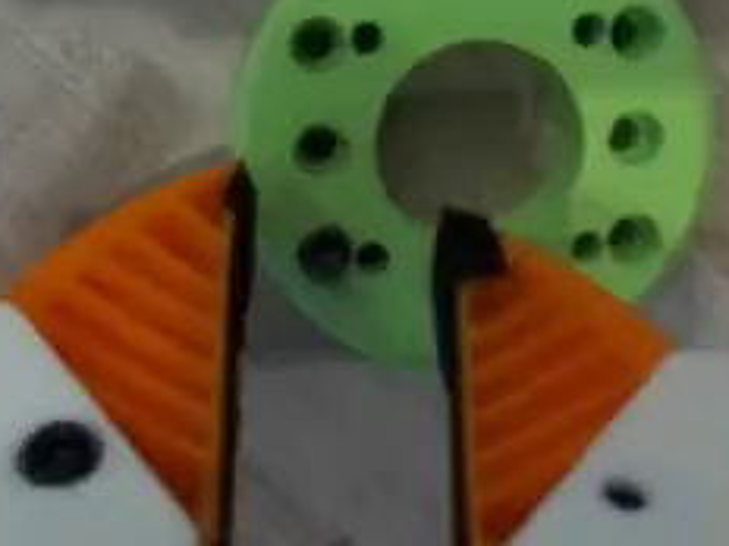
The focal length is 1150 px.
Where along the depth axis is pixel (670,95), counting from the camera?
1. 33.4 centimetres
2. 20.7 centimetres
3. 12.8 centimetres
2
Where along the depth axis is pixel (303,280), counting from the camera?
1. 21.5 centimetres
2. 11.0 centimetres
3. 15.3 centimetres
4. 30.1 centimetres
1
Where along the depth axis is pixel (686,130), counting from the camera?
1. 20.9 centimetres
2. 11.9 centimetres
1
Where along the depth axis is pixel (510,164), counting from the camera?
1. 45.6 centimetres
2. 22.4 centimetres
2
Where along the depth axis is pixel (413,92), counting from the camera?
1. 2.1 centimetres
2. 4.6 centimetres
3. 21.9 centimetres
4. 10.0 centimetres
3
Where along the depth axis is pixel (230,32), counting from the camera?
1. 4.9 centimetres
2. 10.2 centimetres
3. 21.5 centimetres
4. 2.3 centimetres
3
